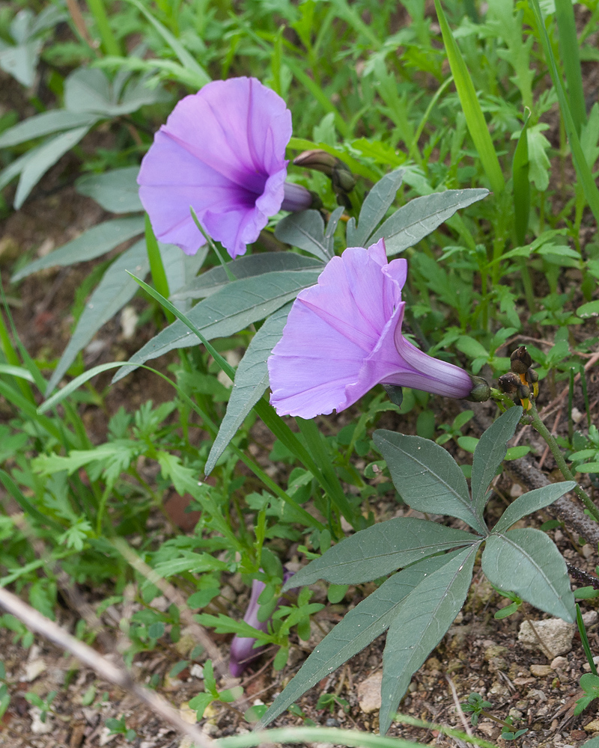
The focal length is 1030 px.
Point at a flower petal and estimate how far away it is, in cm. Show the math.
Location: (217, 164)
Edge pixels: (177, 244), (260, 84)
Apparent size = sqrt((260 - 177)^2 + (244 - 84)^2) = 180 px
Physical size ≈ 6.0 cm
Depth = focal length * physical size / apparent size = 1030 * 6.0 / 180 = 34.3 cm
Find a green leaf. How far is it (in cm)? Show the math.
Location: (227, 312)
Edge pixels: (112, 381), (319, 271)
Apparent size = sqrt((319 - 112)^2 + (381 - 271)^2) = 234 px
Physical size ≈ 7.2 cm
Depth = focal length * physical size / apparent size = 1030 * 7.2 / 234 = 31.7 cm
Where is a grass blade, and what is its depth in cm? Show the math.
Location: (522, 184)
Edge pixels: (520, 245), (529, 112)
Apparent size = sqrt((529 - 520)^2 + (245 - 112)^2) = 133 px
Physical size ≈ 4.5 cm
Depth = focal length * physical size / apparent size = 1030 * 4.5 / 133 = 34.8 cm
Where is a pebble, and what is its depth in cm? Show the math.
Location: (548, 636)
Edge pixels: (518, 633), (573, 637)
Apparent size = sqrt((573 - 518)^2 + (637 - 633)^2) = 55 px
Physical size ≈ 1.6 cm
Depth = focal length * physical size / apparent size = 1030 * 1.6 / 55 = 30.0 cm
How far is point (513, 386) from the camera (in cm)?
28.9
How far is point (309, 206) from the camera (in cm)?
34.8
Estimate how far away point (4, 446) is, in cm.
41.8
